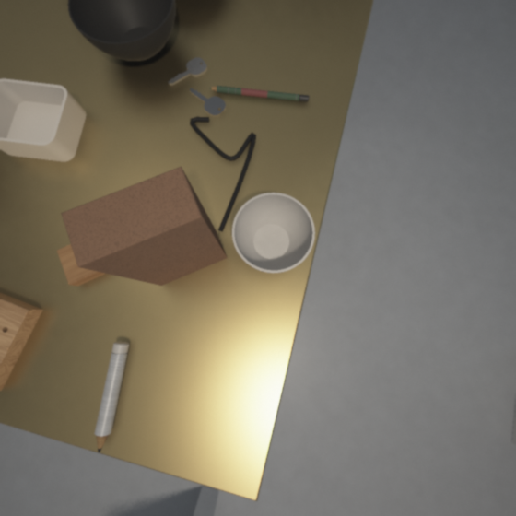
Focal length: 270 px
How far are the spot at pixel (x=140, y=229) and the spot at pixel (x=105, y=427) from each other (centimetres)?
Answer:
22
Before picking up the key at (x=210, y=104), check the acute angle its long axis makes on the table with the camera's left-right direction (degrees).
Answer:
38
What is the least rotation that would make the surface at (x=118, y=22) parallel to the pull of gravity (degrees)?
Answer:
48
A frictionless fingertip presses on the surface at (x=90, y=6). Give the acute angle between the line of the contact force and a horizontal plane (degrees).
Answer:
28
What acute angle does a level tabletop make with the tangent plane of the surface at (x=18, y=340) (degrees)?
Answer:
89
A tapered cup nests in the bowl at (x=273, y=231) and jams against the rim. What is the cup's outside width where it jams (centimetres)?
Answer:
8
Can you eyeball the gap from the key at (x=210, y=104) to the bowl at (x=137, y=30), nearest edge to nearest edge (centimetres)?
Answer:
5
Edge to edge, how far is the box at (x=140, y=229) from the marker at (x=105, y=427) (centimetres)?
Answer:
7
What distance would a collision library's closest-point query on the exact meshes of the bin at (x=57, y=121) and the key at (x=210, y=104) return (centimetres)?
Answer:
13
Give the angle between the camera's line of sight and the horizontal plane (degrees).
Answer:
80
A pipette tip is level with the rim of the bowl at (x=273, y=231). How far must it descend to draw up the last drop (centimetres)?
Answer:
4
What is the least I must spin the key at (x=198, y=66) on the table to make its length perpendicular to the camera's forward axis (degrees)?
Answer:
35
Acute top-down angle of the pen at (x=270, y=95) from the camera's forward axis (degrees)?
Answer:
84
